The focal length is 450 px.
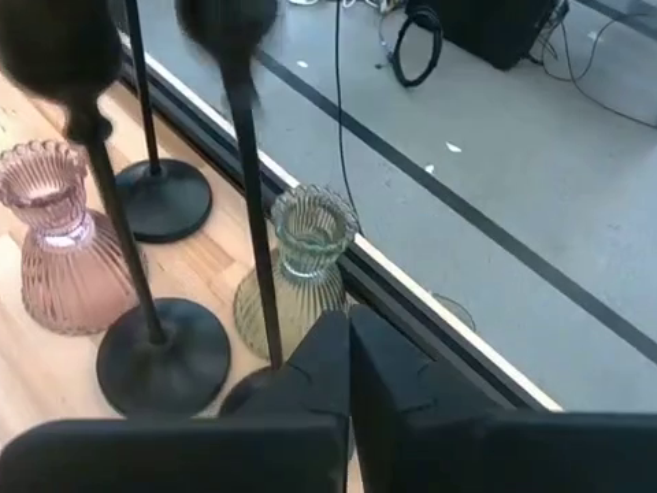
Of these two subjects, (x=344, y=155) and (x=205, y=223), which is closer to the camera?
(x=205, y=223)

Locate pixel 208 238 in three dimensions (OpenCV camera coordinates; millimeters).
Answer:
(-78, -5, 283)

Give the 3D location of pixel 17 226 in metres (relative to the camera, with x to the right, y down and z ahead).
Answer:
(-0.193, -0.012, 0.262)

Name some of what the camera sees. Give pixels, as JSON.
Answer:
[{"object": "pink glass holder", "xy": [55, 254]}]

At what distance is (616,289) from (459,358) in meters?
1.47

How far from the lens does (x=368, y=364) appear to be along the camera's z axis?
0.08 metres

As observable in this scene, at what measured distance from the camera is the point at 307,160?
5.055ft

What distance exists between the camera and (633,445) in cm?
3.7

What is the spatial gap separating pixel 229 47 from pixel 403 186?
4.895 feet

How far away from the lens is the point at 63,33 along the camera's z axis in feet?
0.25

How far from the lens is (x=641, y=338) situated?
1.36 metres

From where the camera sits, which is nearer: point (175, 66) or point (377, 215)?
point (377, 215)

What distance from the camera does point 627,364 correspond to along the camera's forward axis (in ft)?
4.25

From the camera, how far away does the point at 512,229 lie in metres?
1.52

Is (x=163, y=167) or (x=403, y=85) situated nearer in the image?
(x=163, y=167)

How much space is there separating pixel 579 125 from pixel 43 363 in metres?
2.19

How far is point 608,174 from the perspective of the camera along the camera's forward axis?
1.78 metres

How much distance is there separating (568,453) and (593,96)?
2.47 meters
